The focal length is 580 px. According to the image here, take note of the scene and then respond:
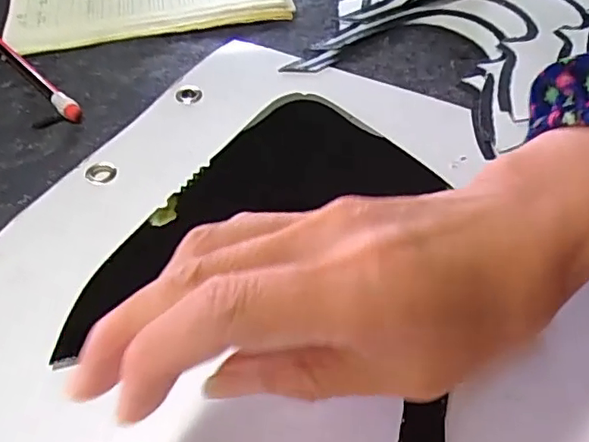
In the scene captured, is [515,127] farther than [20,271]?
Yes

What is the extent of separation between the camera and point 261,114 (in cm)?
33.2

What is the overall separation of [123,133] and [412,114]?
17.4cm

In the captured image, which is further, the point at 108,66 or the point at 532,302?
the point at 108,66

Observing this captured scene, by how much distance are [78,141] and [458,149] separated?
22.0 centimetres

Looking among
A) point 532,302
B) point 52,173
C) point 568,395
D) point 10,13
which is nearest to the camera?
point 532,302

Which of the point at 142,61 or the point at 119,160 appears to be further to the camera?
the point at 142,61

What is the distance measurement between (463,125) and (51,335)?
0.808 ft

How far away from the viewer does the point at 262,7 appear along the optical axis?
0.432 meters

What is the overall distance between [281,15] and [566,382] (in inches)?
12.75

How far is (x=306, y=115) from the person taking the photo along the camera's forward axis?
0.340m

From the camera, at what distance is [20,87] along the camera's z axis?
380mm

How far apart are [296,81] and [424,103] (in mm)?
85

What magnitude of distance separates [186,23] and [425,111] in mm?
196

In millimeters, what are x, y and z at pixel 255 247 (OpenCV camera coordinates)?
(-11, 7, 163)

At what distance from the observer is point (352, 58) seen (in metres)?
0.391

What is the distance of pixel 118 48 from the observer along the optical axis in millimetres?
410

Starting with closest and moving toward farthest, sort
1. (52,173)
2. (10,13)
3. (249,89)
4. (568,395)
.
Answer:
1. (568,395)
2. (52,173)
3. (249,89)
4. (10,13)

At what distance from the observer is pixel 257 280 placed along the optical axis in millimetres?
146

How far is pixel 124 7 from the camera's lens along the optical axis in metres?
0.445

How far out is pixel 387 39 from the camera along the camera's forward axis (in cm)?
40.9

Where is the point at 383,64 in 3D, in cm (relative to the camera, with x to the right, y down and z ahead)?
(6.1, -10.8, 38.8)

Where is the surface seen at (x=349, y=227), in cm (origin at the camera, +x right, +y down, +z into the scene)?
(1.5, 0.2, 15.8)
